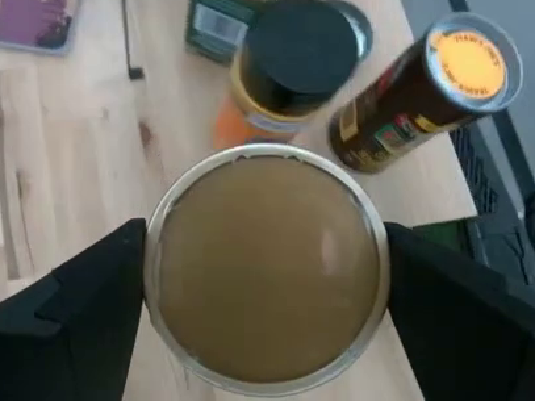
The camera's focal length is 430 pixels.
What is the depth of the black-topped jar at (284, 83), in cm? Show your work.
Physical size ≈ 3.8 cm
Edge pixels: (238, 53), (318, 106)
Size in pixels = √((318 − 238)² + (106 − 53)²) = 96 px
Depth = focal length × physical size ÷ size in pixels = 430 × 3.8 ÷ 96 = 17.0 cm
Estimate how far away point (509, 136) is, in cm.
138.9
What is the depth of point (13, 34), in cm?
40.6
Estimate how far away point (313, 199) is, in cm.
10.1
